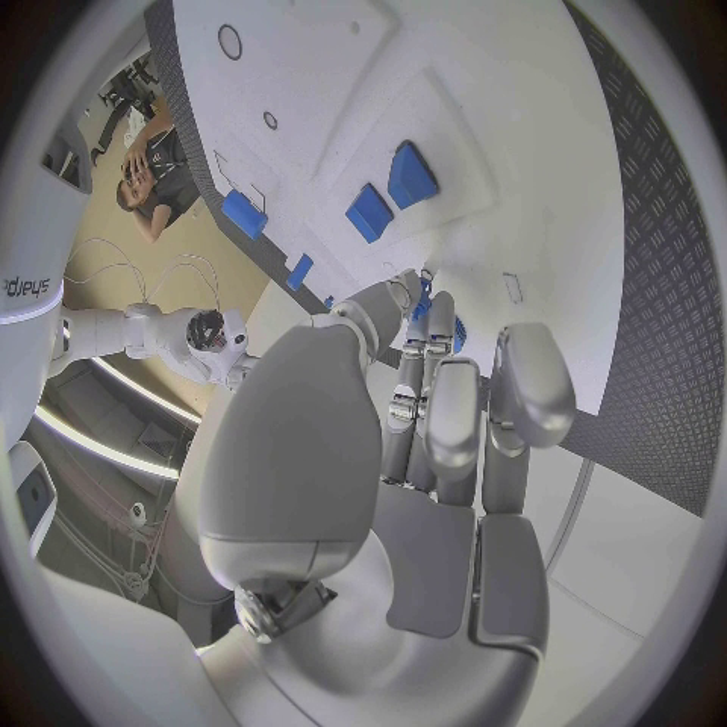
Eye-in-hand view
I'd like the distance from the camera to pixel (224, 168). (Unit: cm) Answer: Roughly 14.1 cm.
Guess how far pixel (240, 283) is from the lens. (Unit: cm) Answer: Roughly 150.1 cm.
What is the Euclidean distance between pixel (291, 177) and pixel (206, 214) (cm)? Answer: Roughly 204.6 cm.
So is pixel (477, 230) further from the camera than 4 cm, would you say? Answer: Yes.
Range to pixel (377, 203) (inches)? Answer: Roughly 4.0 in.
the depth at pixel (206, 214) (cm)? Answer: Roughly 131.9 cm.
